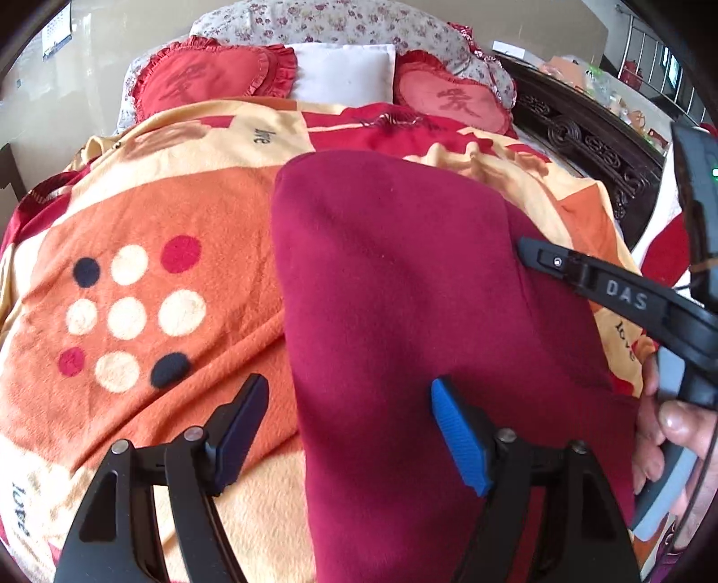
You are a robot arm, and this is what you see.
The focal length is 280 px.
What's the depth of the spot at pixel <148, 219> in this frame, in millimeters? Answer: Approx. 167 mm.
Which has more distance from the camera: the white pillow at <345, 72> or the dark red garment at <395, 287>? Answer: The white pillow.
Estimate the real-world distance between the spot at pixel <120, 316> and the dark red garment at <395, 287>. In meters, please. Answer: Approx. 0.19 m.
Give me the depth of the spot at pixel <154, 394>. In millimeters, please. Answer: Approx. 135 mm.
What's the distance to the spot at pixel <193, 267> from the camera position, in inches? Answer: Approx. 6 in.
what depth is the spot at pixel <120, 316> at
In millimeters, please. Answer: Approx. 152 mm.
